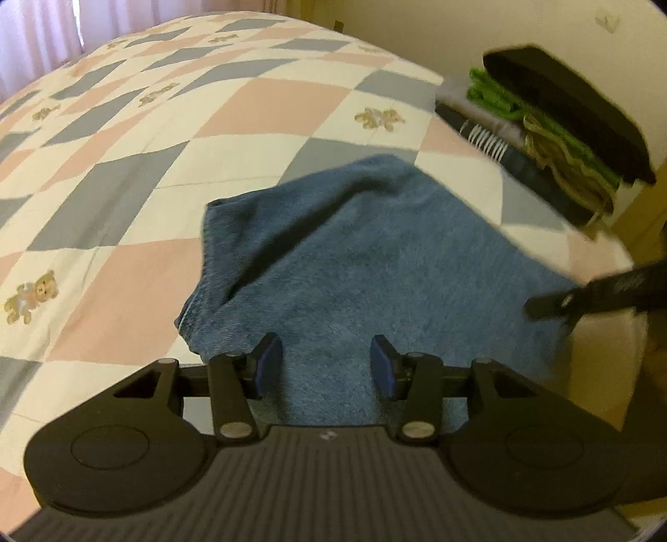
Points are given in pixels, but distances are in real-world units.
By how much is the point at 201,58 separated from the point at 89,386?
24.38 inches

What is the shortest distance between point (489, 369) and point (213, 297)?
0.480 ft

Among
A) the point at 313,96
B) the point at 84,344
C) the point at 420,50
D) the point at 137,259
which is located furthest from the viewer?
the point at 420,50

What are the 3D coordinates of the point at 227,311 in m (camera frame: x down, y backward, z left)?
(0.027, -0.167, 0.057)

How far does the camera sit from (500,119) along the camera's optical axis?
39.4cm

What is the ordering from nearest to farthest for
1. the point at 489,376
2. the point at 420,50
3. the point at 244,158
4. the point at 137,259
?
the point at 489,376, the point at 137,259, the point at 244,158, the point at 420,50

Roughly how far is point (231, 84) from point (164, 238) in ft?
0.811

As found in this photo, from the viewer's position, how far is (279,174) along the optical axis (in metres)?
0.311

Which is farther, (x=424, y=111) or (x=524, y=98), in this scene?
(x=424, y=111)

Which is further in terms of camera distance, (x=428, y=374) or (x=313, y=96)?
(x=313, y=96)

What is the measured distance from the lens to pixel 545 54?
330 mm

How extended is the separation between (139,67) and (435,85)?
25.75 inches

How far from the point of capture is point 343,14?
1508 millimetres

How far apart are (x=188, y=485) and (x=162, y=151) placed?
35.7cm

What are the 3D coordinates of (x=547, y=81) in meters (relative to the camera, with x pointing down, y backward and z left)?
(-0.264, -0.301, -0.318)

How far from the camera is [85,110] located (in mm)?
403

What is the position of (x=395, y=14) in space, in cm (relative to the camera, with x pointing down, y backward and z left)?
(-139.9, -128.5, -37.9)

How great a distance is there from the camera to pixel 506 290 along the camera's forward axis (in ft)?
0.718

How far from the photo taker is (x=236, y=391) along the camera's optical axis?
0.077 meters

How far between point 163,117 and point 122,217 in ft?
0.537

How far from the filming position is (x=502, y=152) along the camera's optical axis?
1.296 ft

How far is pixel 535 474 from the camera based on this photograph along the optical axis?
0.038 metres

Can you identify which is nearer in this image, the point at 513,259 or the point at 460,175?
the point at 513,259
